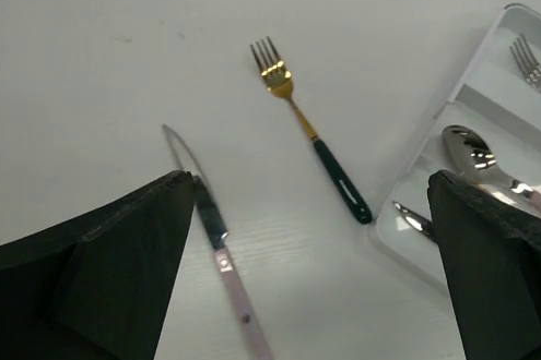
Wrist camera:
**Question:** If the gold fork at (277, 76) and the silver fork at (534, 73) swapped places, which one would move leftward in the picture, the silver fork at (534, 73) or the gold fork at (277, 76)?
**Answer:** the silver fork

**Question:** Drag the silver fork at (534, 73) horizontally toward the nearest side edge of the frame. Which of its sides is at the front, right or left?
**Answer:** right

